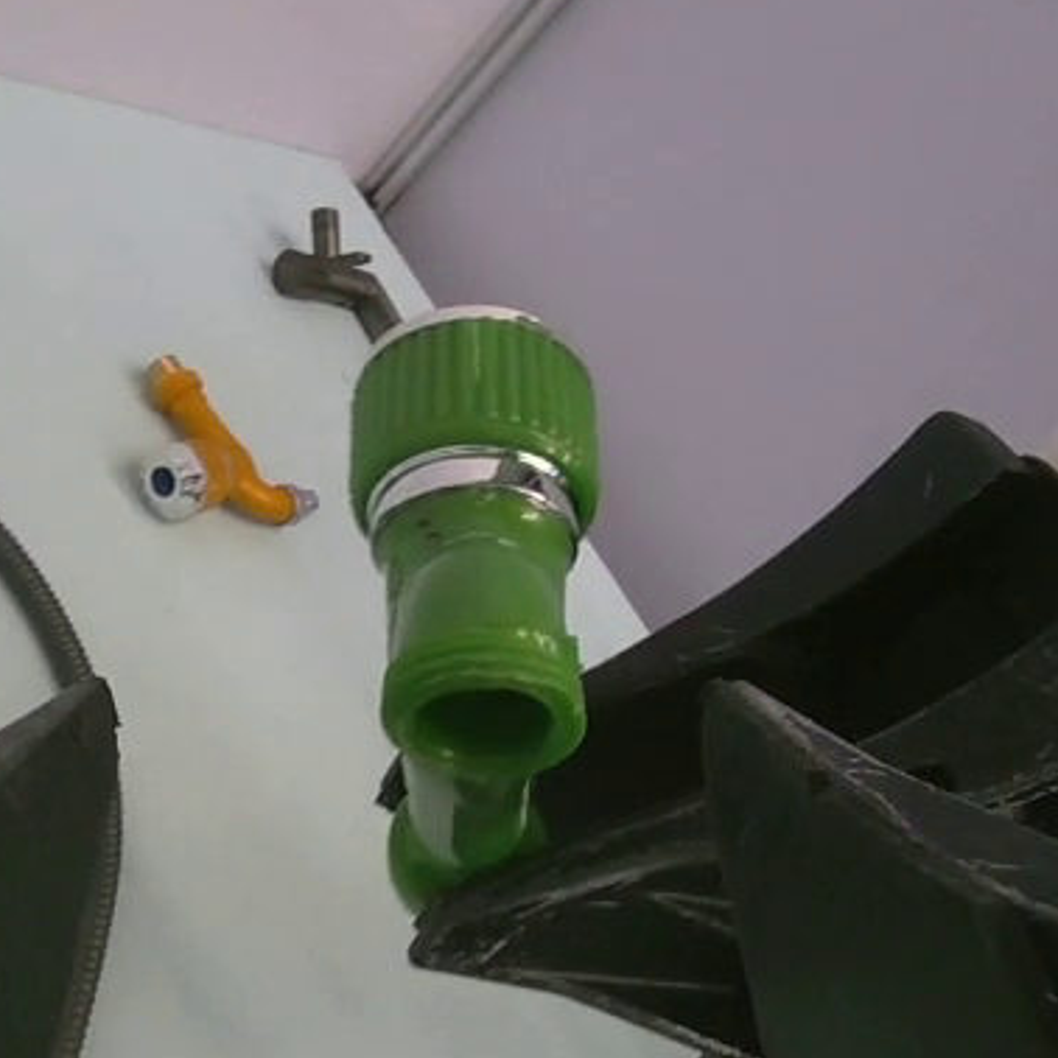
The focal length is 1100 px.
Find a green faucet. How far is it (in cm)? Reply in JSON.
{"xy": [466, 538], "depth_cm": 14.3}
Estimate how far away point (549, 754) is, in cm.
13.9
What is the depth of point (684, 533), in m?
0.874
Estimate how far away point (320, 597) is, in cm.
59.1
